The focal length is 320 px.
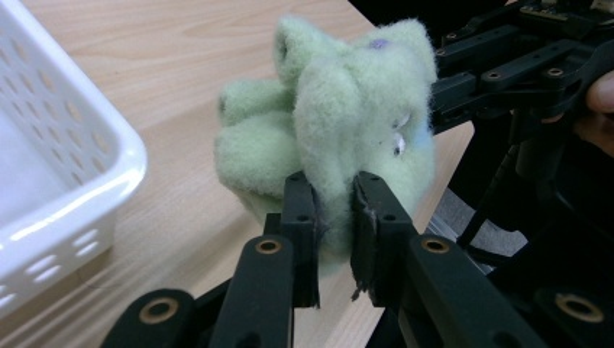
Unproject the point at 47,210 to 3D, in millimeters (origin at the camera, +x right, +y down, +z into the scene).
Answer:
(-65, 9, 78)

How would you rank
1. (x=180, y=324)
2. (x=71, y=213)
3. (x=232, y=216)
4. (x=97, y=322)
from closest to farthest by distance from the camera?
1. (x=180, y=324)
2. (x=71, y=213)
3. (x=97, y=322)
4. (x=232, y=216)

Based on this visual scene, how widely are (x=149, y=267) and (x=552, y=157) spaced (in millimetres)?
257

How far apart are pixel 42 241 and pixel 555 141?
0.259 meters

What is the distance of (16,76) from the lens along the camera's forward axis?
0.125 m

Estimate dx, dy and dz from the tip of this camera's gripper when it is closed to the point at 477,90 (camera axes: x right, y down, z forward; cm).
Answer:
(7.0, -4.7, 3.4)

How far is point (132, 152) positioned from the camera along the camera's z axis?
0.311 ft

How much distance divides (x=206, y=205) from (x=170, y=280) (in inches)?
1.84

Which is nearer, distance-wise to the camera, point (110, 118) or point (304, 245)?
point (304, 245)

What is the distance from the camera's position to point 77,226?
0.080 m

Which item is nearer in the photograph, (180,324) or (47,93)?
(180,324)

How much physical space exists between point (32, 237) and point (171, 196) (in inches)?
4.21

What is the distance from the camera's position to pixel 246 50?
280 millimetres

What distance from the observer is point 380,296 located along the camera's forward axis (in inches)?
2.73

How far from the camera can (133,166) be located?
0.305ft

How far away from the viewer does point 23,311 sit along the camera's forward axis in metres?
0.127

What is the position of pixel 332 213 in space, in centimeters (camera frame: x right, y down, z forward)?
(0.7, 1.1, 8.6)

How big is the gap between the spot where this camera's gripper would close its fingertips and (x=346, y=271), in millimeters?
112

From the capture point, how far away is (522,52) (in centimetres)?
17.2

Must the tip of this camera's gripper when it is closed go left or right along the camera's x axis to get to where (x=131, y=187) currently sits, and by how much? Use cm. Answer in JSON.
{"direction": "left", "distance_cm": 6.0}

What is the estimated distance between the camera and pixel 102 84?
7.73 inches

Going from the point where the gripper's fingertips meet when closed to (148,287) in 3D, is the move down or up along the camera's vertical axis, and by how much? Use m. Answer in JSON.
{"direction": "down", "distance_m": 0.048}

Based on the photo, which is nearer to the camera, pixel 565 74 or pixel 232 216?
pixel 565 74

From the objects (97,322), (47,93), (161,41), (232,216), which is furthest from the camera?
(161,41)

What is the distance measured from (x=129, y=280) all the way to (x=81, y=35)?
0.169m

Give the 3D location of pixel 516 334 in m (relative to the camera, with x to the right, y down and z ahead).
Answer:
(0.027, 0.021, 0.040)

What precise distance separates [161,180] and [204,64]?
111 mm
